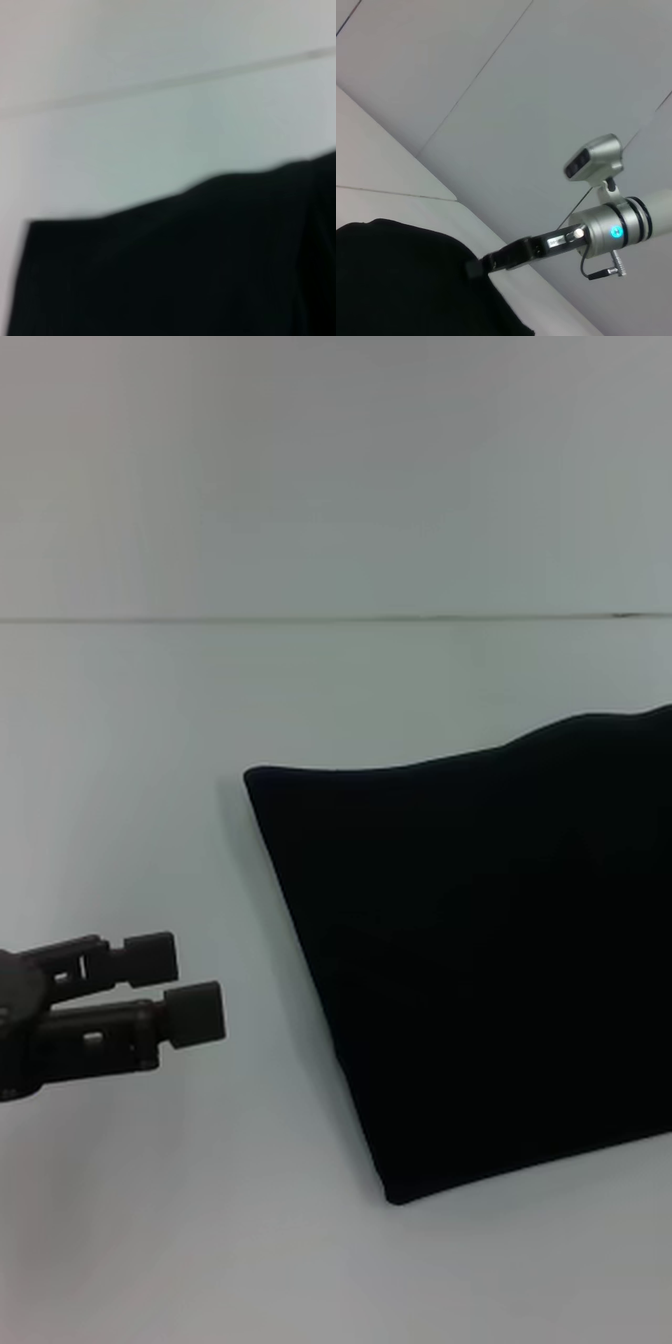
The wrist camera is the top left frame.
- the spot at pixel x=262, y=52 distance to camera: 361 millimeters.
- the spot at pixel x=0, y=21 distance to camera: 710 millimeters.
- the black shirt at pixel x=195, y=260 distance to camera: 286 millimeters.
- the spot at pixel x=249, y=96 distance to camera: 345 millimeters.
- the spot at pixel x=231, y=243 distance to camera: 276 millimeters.
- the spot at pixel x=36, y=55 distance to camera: 585 millimeters.
